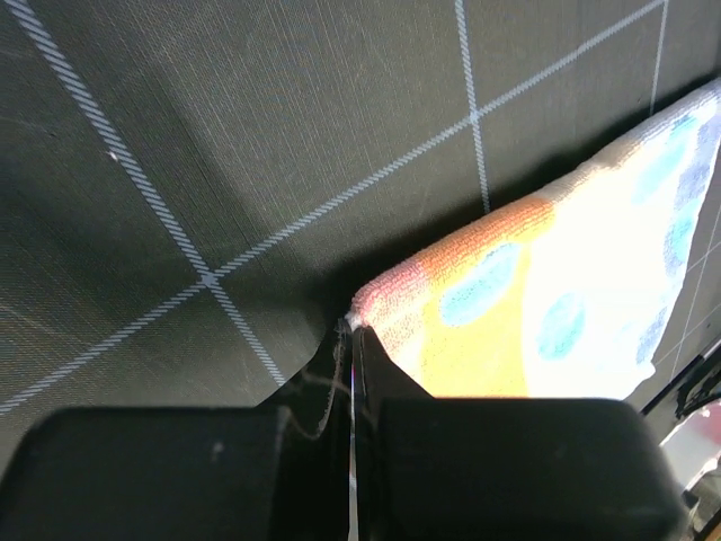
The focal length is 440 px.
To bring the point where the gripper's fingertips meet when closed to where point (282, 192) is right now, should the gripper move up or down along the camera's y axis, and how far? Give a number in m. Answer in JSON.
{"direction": "up", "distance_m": 0.042}

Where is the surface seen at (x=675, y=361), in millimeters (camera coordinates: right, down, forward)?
(315, 88, 439)

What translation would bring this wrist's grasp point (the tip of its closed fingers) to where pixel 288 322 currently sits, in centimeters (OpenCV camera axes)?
(-2.1, -0.1, 0.2)

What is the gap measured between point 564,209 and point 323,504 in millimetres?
163

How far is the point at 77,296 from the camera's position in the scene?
0.362 ft

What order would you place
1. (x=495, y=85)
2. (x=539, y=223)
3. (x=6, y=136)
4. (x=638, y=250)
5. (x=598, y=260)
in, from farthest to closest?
(x=638, y=250)
(x=598, y=260)
(x=539, y=223)
(x=495, y=85)
(x=6, y=136)

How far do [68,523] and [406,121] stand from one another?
0.133 m

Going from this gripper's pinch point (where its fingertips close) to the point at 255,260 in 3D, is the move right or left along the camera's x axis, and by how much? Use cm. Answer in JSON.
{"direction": "left", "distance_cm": 2.9}

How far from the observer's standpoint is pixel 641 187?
221mm

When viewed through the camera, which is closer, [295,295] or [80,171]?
[80,171]

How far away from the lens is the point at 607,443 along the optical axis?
3.2 cm

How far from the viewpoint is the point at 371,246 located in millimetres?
156

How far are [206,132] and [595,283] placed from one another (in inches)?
8.69

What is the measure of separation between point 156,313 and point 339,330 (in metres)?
0.052

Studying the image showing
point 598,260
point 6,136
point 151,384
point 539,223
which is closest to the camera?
point 6,136

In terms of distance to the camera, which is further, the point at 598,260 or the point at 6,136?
the point at 598,260

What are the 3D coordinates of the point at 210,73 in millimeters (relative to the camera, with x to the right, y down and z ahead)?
(-36, -47, 105)

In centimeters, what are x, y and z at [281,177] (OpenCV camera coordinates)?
(-2.3, -2.7, 12.6)

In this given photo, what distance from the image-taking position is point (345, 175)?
137 mm

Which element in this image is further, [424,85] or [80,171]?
[424,85]

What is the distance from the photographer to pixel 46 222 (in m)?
0.100

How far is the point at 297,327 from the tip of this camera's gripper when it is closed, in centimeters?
1.9

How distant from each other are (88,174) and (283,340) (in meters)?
0.079

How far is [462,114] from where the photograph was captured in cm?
15.2

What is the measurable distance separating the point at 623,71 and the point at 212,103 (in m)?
0.176

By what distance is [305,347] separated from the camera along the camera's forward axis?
16.0 centimetres

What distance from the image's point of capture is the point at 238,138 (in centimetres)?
11.5
